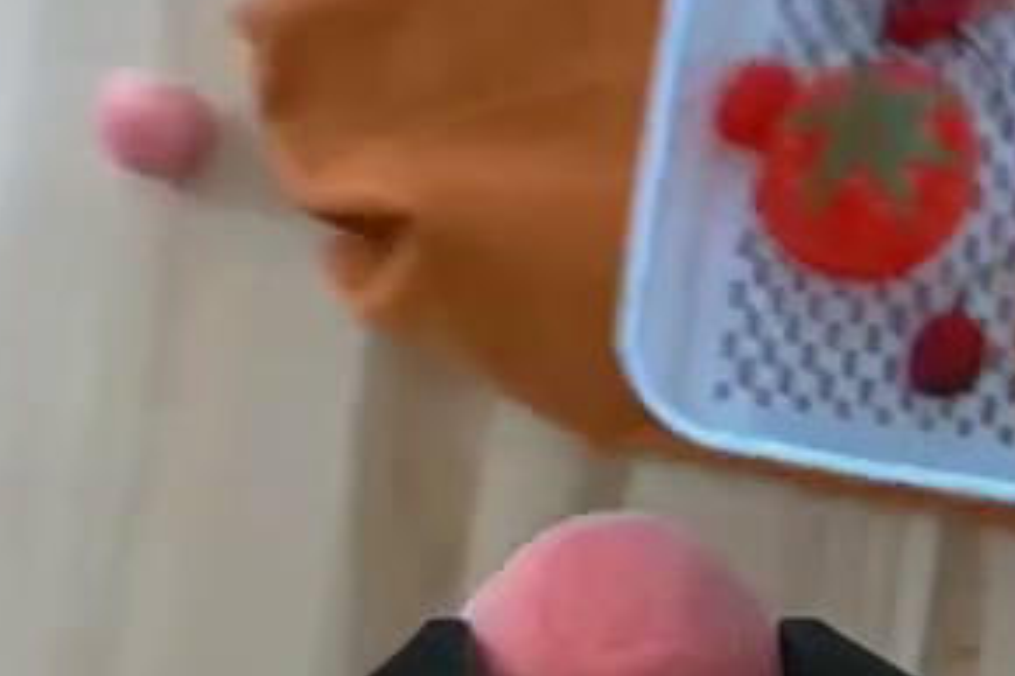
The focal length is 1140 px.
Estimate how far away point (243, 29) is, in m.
0.339
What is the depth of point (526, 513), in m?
0.341
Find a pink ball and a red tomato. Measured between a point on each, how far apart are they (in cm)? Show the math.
Pink ball: pixel (628, 635), depth: about 9.8 cm
Red tomato: pixel (869, 173), depth: about 27.4 cm
Difference in the image plane: about 11.4 cm
Depth difference = 27.4 - 9.8 = 17.6 cm
Total distance = sqrt(difference in the image plane^2 + depth difference^2) = sqrt(11.4^2 + 17.6^2) = 21.0 cm
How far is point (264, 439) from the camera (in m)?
0.355
